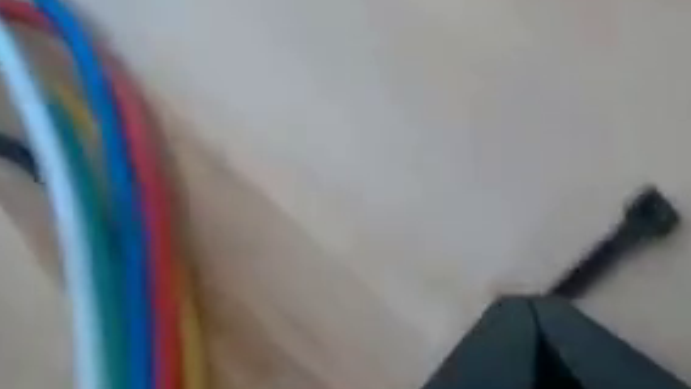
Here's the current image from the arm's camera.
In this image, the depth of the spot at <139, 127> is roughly 0.17 m.
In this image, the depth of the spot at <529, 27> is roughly 0.14 m.
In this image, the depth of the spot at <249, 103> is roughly 0.16 m.
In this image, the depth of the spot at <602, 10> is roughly 0.13 m.
